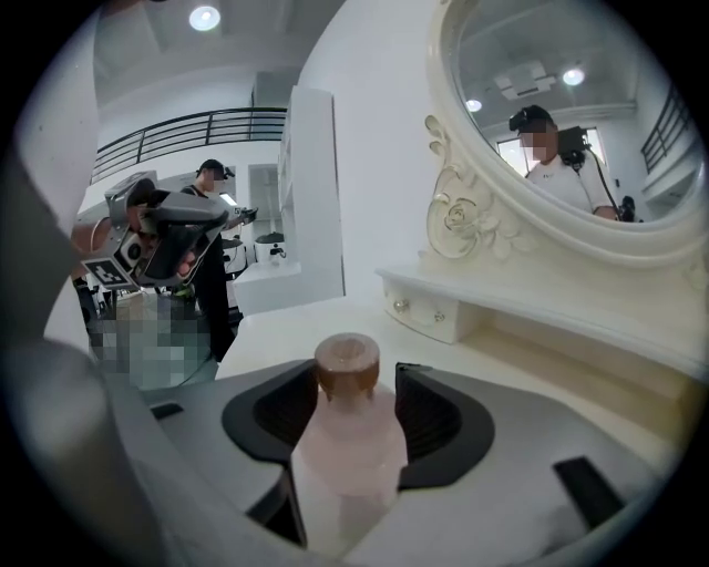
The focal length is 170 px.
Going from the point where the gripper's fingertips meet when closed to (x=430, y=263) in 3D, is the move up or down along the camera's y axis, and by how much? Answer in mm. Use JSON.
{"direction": "up", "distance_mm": 89}

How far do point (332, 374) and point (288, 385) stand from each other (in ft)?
0.077

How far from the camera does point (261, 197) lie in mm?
2592

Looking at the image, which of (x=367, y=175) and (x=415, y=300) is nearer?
(x=415, y=300)

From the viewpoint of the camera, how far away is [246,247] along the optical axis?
2.274 m

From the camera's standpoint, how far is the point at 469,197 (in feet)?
0.805

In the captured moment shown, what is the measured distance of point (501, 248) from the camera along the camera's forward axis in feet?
0.716

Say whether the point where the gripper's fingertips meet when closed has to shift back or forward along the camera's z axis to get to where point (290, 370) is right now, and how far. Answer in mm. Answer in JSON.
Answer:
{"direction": "back", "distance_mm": 21}

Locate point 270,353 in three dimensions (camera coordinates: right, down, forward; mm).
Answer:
(-132, 116, 231)

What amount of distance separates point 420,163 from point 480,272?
294mm

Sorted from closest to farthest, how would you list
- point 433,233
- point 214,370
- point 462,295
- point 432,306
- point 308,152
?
1. point 462,295
2. point 432,306
3. point 433,233
4. point 308,152
5. point 214,370

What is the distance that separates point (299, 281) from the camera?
2.941 ft

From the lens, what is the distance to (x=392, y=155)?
43.5cm

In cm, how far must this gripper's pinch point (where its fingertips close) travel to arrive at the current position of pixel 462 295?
16.0

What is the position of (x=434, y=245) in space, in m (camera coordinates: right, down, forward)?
(0.168, -0.072, 0.333)

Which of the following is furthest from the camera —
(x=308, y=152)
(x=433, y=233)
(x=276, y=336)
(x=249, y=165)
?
(x=249, y=165)

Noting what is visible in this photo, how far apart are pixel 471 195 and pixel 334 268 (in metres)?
0.810

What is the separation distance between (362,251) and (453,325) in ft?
1.843

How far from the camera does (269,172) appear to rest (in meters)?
2.540

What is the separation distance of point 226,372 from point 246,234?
2.751 meters

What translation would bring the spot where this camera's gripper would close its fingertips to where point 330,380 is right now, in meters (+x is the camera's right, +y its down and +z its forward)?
(-0.006, 0.000, -0.027)

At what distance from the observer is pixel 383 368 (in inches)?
7.71

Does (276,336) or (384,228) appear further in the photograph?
(384,228)

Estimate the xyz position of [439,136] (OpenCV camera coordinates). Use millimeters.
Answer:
(168, -287, 255)

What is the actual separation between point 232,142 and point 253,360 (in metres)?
3.701

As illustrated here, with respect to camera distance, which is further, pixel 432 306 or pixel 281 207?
pixel 281 207

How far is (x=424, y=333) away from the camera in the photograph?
0.247m
